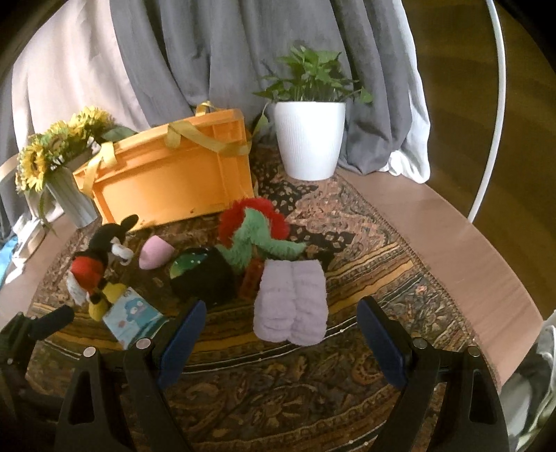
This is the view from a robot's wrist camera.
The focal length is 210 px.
The distance from the camera to the lilac fluffy cloth near (292,302) is 155 mm.
The distance from the camera to the point at (292,324) is 149 mm.
The distance from the camera to the point at (146,226) is 296 mm.
The distance from the camera to the point at (161,101) is 369 mm.
The distance from the camera to the green plant near (309,138) is 342 mm.
The distance from the camera to the point at (395,78) is 285 mm.
Depth-wise, of the point at (391,373) and the point at (335,101), the nearer is the point at (391,373).
From the viewpoint of this photo, the point at (153,192) is 278 mm away.
